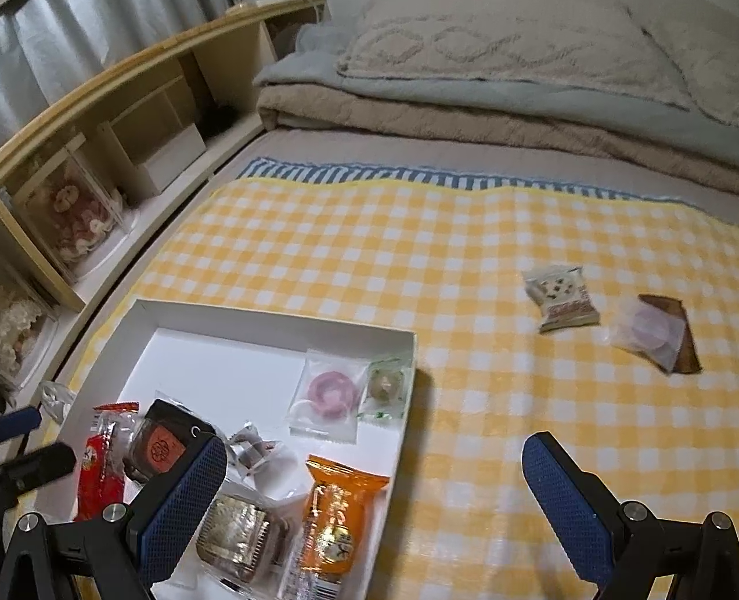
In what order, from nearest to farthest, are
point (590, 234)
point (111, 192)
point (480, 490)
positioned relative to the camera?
point (480, 490) < point (590, 234) < point (111, 192)

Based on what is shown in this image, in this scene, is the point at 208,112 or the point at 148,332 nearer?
the point at 148,332

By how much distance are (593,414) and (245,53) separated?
969mm

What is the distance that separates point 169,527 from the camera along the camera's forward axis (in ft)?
0.212

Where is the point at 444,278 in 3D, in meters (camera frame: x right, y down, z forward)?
(0.078, -0.022, 0.366)

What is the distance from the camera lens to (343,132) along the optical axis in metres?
0.669

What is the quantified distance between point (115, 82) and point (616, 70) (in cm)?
85.8

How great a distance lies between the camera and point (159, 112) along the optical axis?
59.9 centimetres

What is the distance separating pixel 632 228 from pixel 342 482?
0.418 m

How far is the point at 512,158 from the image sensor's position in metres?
0.530

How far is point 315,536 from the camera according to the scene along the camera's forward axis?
19.1 cm

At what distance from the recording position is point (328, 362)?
0.311 metres

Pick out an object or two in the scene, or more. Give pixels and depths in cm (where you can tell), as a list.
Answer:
- orange packet (336, 523): 19.7 cm
- white tray (159, 323): 36.7 cm
- white cookie pack (560, 297): 28.3 cm
- pink ring sweet (329, 393)

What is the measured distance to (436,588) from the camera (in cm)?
17.7

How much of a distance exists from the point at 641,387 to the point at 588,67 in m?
0.591

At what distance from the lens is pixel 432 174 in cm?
49.6

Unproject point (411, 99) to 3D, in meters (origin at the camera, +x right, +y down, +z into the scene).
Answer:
(0.076, -0.371, 0.585)

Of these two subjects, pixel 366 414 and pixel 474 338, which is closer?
pixel 366 414
